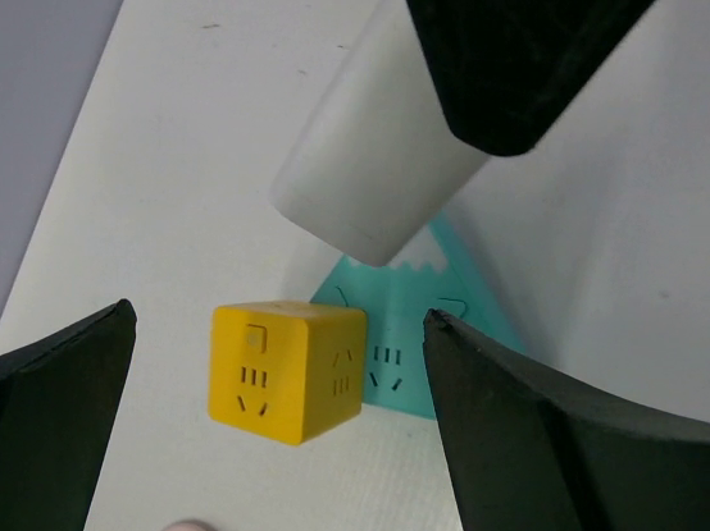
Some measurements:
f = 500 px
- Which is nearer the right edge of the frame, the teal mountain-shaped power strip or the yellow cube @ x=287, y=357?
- the teal mountain-shaped power strip
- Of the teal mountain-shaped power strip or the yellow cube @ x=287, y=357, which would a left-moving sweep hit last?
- the yellow cube
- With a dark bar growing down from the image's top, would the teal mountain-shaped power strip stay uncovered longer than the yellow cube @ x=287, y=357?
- no
